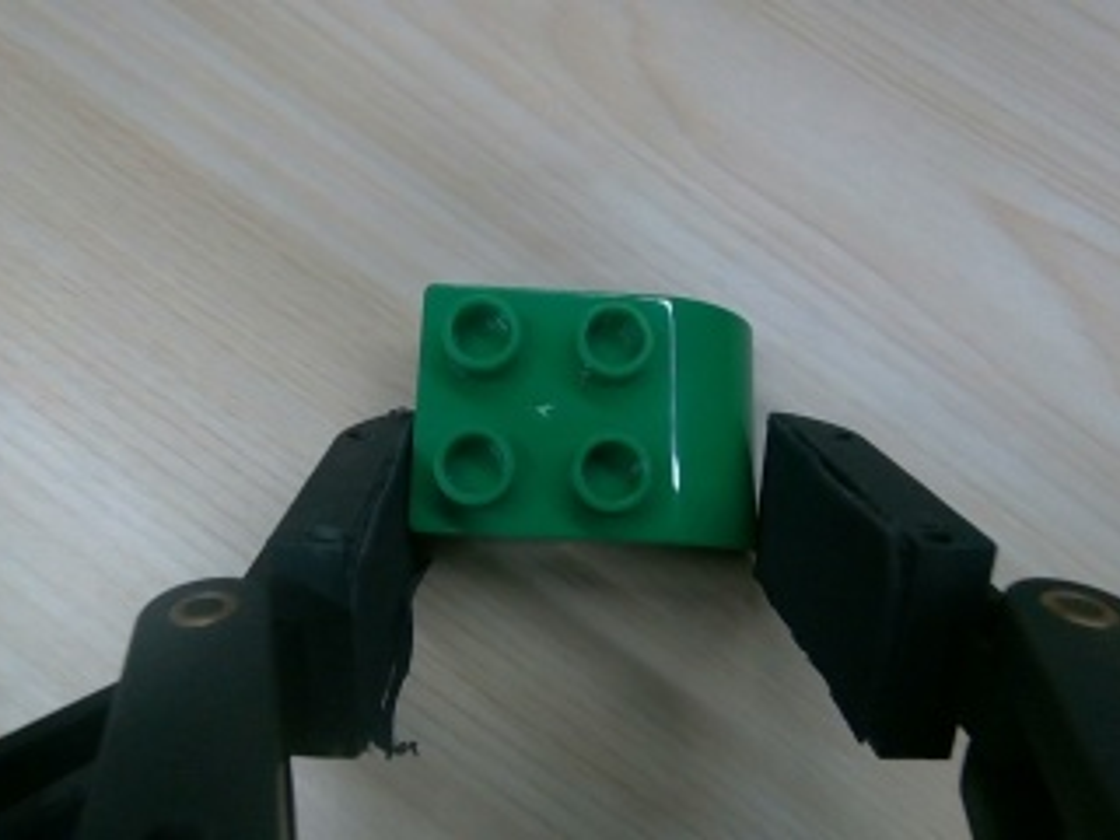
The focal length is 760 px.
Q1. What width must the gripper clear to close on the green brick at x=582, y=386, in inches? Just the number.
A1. 1.1

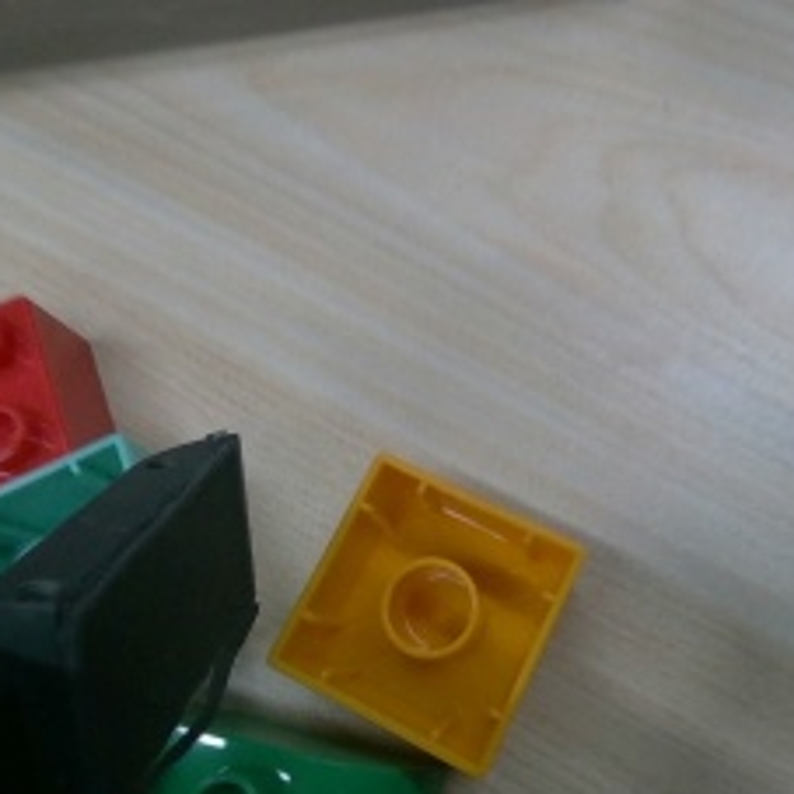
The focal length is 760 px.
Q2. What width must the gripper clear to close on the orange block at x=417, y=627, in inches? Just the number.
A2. 1.2

